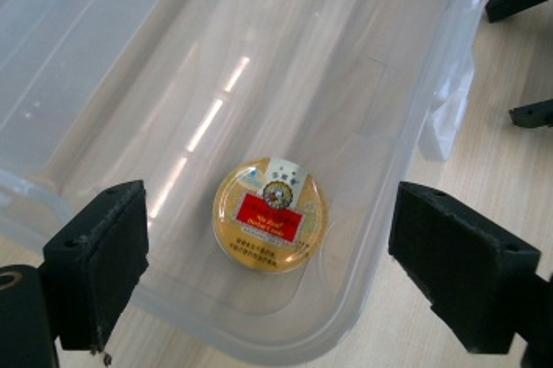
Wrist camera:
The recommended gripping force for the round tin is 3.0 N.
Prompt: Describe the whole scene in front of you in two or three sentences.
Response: My two black gripper fingers reach in from the left and right over a translucent plastic container resting on a pale, wood-grained surface. A round gold tin with a red label lies flat in the container, and light reflects off the plastic in bright streaks. Parts of some dark objects show at the right edge.

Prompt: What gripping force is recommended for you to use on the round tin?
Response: The recommended gripping force is 3.0 N.

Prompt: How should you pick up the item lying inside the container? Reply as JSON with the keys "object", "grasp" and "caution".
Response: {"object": "round gold tin", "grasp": "close the fingers on opposite sides of its rim from above", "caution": "avoid hitting the container walls and don't squeeze hard enough to dent it or pop the lid"}

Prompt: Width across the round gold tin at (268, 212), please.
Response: About 0.068 m

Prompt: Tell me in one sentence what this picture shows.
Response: A round gold tin with a red label sits inside a clear plastic container, with your two black gripper fingers on either side of the view.

